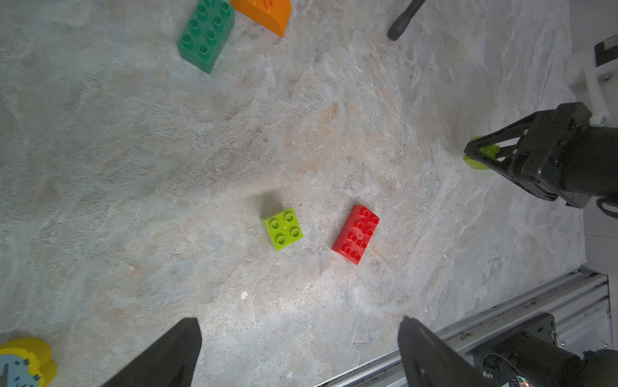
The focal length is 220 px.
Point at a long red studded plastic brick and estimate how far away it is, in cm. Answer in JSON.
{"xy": [355, 235], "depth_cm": 25.8}
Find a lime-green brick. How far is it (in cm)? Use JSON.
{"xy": [282, 227], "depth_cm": 21.4}
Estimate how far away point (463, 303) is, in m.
0.345
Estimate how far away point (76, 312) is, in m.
0.193
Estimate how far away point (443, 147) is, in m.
0.325
